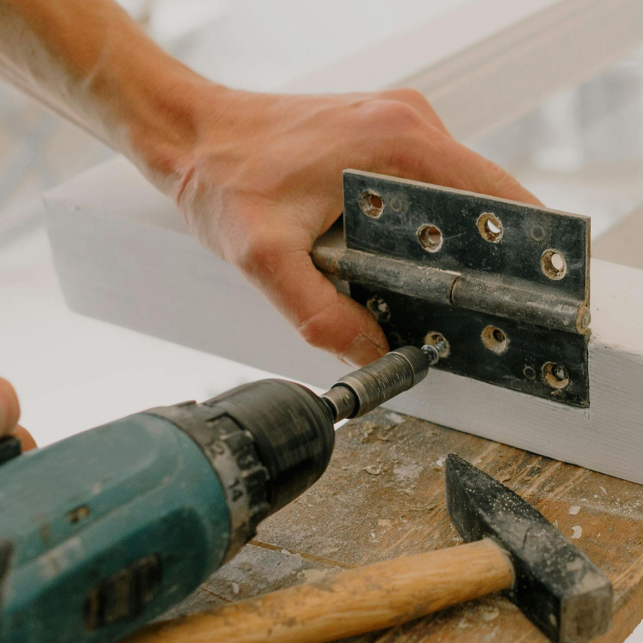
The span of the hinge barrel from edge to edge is twelve millimetres.
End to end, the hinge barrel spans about one hundred three millimetres.
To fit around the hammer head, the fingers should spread twenty-six millimetres.
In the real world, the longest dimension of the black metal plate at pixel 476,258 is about one hundred fifteen millimetres.
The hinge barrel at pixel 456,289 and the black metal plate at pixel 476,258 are thirteen millimetres apart.
